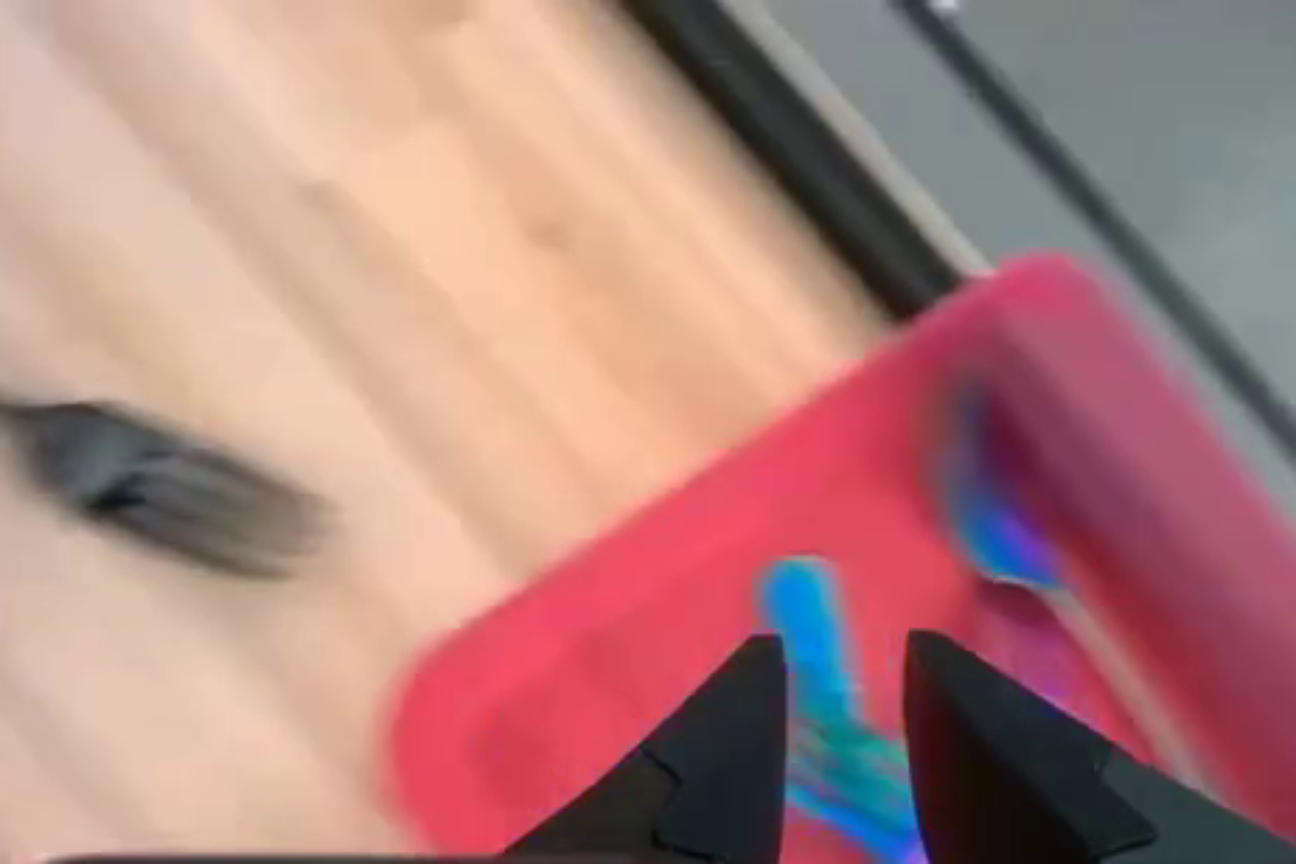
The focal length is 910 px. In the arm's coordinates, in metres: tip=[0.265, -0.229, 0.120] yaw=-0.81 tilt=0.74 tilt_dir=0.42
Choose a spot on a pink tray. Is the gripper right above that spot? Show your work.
Pink tray: at (554, 683)
Where the gripper would land: (664, 741)
Offset right in the picture ≈ -0.027 m
Offset up in the picture ≈ 0.013 m
Picture right, in the arm's axes = (cos(yaw), sin(yaw)) = (cos(-0.81), sin(-0.81)) = (0.689, -0.724)
Picture up, in the arm's axes = (-sin(yaw), cos(yaw)) = (0.724, 0.689)
Move = offset right × picture right + offset up × picture up = -0.027 × (0.689, -0.724) + 0.013 × (0.724, 0.689) = (-0.009, 0.029) m
Target = tip + move = (0.265, -0.229) + (-0.009, 0.029) = (0.256, -0.200) m
Distance to move = √((-0.009)² + 0.029²) = 0.030 m
Lined up (within 0.02 m)? 0.030 ≥ 0.02, so no
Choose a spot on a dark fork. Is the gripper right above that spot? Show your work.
Dark fork: at (161, 486)
Where the gripper would land: (664, 741)
Offset right in the picture ≈ -0.117 m
Offset up in the picture ≈ 0.052 m
Picture right, in the arm's axes = (cos(yaw), sin(yaw)) = (cos(-0.81), sin(-0.81)) = (0.689, -0.724)
Picture up, in the arm's axes = (-sin(yaw), cos(yaw)) = (0.724, 0.689)
Move = offset right × picture right + offset up × picture up = -0.117 × (0.689, -0.724) + 0.052 × (0.724, 0.689) = (-0.043, 0.121) m
Target = tip + move = (0.265, -0.229) + (-0.043, 0.121) = (0.222, -0.108) m
Distance to move = √((-0.043)² + 0.121²) = 0.128 m
Lined up (within 0.02 m)? 0.128 ≥ 0.02, so no
